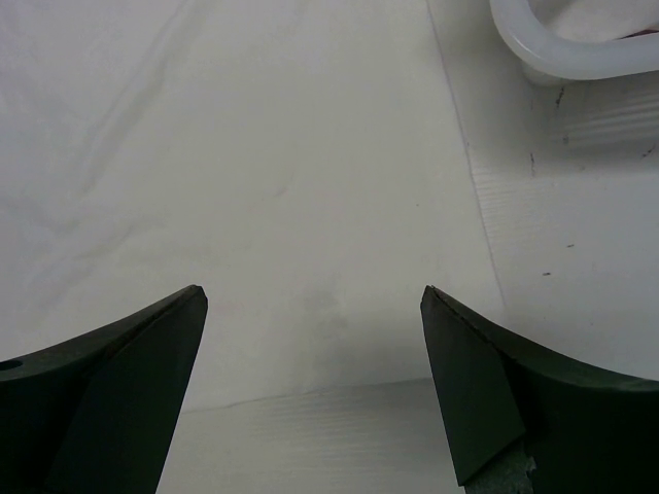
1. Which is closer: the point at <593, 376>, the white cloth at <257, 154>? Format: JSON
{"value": "point at <593, 376>"}
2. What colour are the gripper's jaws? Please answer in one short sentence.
The gripper's jaws are black.
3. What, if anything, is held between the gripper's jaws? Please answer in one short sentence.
Nothing is held between the gripper's jaws.
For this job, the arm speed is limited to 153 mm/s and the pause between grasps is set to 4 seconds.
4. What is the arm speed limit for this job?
153 mm/s
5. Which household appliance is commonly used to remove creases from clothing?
An iron
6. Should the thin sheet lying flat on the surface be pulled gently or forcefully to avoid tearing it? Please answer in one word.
Gently
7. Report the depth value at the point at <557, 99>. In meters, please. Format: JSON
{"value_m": 0.250}
